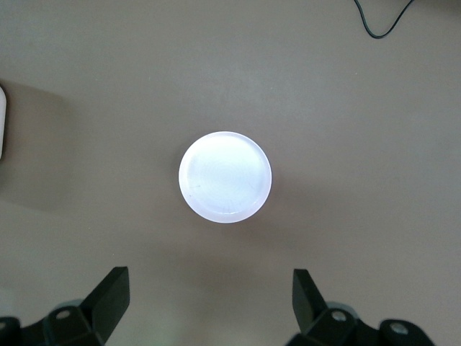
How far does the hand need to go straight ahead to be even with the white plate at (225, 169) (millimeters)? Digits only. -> 402
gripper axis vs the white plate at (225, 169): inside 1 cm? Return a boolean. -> false
